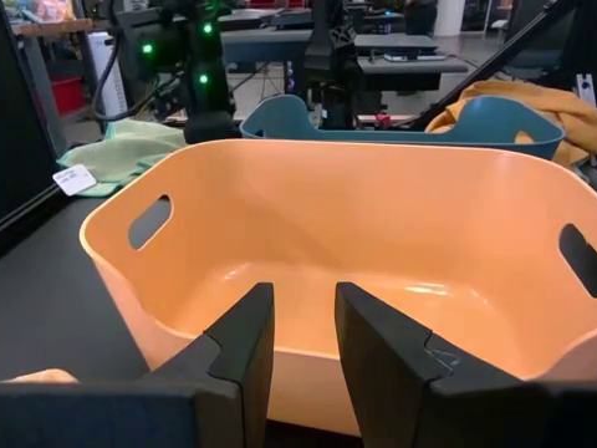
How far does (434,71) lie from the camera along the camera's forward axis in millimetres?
1093

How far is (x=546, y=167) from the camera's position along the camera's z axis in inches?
10.63

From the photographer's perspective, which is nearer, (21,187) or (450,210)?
(450,210)

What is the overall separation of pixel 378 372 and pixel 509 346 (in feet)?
0.851

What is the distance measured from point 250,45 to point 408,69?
0.424 meters

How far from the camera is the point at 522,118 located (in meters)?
0.405

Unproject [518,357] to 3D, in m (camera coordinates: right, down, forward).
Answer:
(0.148, 0.091, 0.282)

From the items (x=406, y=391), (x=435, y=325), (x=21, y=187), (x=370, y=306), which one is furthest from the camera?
(x=21, y=187)

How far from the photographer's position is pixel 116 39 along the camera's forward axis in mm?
444

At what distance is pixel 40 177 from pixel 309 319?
1.765 meters

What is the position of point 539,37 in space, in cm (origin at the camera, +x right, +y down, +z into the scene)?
(37.6, -29.1, 65.8)

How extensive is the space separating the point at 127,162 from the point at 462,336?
0.486 metres

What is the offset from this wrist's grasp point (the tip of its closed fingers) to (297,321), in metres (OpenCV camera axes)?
(-0.003, 0.056, 0.205)

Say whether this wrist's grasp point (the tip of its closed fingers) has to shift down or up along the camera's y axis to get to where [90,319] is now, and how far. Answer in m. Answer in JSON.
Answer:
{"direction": "down", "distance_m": 0.059}

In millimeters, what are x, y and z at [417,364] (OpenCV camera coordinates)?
(19, 22, 65)

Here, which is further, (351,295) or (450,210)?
(450,210)

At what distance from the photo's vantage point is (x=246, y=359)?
2.53 inches

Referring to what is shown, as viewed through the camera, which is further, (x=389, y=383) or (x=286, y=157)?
(x=286, y=157)

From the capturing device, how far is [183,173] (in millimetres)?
301

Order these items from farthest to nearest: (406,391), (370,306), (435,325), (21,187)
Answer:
1. (21,187)
2. (435,325)
3. (370,306)
4. (406,391)

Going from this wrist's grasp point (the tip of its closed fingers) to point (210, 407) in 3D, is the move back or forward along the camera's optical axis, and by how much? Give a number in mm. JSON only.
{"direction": "back", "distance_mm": 70}

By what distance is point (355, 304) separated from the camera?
0.091 metres

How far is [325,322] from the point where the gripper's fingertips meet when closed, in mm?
213

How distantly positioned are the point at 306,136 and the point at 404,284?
213mm

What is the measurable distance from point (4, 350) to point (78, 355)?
0.200ft

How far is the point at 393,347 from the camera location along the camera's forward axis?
70mm

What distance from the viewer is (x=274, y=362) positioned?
0.184m
